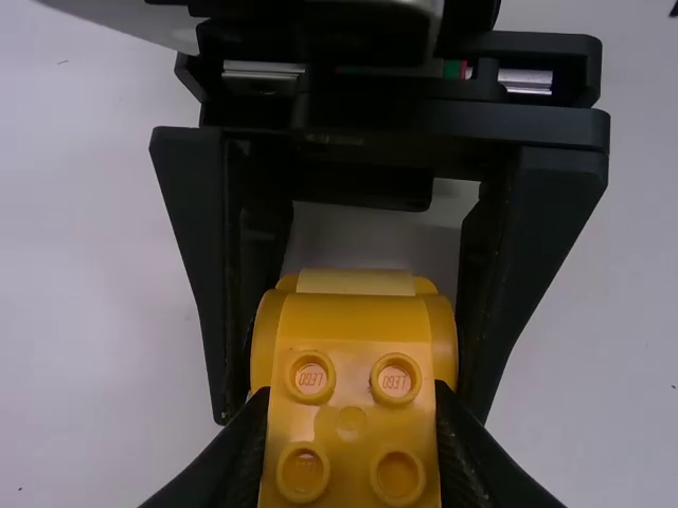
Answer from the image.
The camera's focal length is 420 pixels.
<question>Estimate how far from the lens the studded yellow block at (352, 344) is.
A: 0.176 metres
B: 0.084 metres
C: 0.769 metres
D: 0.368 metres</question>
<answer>B</answer>
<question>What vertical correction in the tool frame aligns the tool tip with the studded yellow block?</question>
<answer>up: 0.020 metres</answer>
